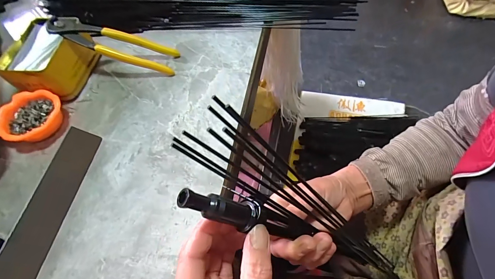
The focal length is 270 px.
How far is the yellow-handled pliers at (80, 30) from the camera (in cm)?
38.3
